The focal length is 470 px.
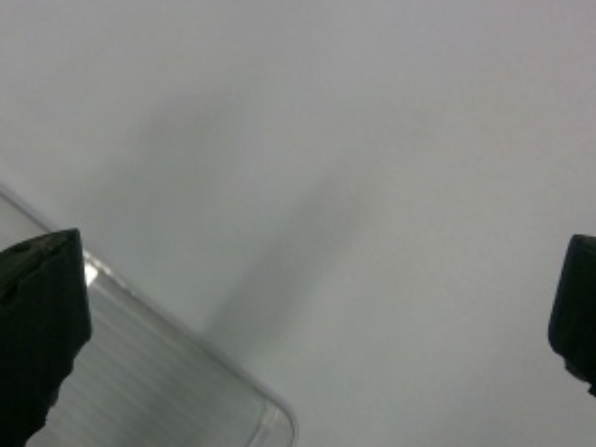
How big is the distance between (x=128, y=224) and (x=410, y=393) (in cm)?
16.5

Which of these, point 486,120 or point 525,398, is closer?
point 525,398

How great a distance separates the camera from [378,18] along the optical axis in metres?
0.290

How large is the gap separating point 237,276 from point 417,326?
9.5 centimetres

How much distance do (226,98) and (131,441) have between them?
0.597 ft

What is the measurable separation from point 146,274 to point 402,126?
0.162 m

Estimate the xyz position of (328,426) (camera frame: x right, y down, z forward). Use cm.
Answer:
(1.4, 9.7, 22.3)

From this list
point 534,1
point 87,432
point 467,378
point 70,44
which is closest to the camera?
point 87,432

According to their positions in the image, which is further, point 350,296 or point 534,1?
point 534,1

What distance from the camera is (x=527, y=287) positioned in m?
0.254

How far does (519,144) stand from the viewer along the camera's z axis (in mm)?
277

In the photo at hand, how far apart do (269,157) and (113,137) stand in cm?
8.5

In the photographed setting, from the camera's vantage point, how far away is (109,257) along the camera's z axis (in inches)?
9.14

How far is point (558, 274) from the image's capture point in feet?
0.847

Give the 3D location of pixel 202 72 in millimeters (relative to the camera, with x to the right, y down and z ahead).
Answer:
(-54, -85, 266)

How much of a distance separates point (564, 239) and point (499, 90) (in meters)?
0.094

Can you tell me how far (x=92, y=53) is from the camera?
0.261 metres

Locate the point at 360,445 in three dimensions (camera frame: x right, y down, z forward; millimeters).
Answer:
(30, 106, 223)

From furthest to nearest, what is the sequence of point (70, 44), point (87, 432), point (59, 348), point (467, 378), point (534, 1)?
point (534, 1)
point (70, 44)
point (467, 378)
point (87, 432)
point (59, 348)

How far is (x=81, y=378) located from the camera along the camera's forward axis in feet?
0.706

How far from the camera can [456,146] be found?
272mm

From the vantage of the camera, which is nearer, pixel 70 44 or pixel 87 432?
pixel 87 432

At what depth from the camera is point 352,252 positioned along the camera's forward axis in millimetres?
248
